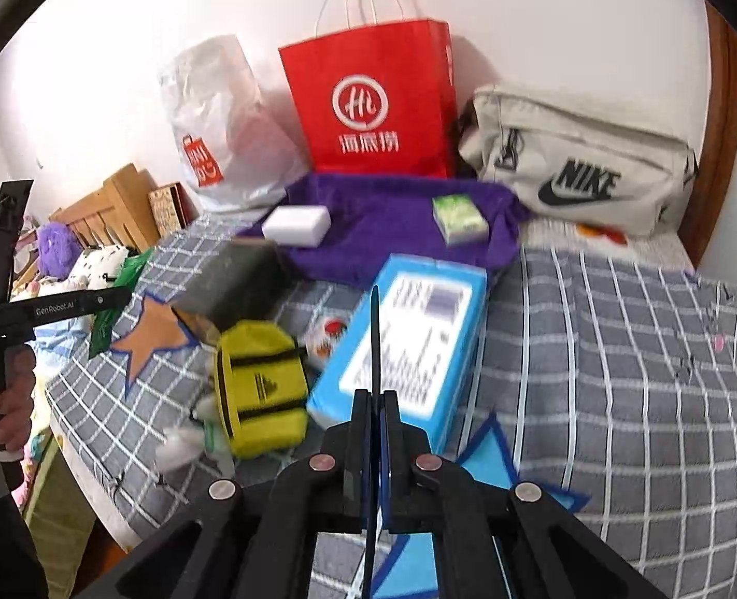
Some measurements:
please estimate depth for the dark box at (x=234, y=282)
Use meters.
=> About 0.302 meters.
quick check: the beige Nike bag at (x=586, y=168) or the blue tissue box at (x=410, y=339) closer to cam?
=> The blue tissue box.
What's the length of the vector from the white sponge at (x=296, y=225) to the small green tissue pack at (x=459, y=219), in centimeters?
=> Roughly 20.3 centimeters in a straight line.
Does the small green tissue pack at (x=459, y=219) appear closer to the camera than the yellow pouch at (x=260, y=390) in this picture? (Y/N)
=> N
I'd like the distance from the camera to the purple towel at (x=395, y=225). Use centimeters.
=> Depth: 42.1 centimeters.
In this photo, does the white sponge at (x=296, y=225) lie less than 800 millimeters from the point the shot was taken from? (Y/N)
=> Y
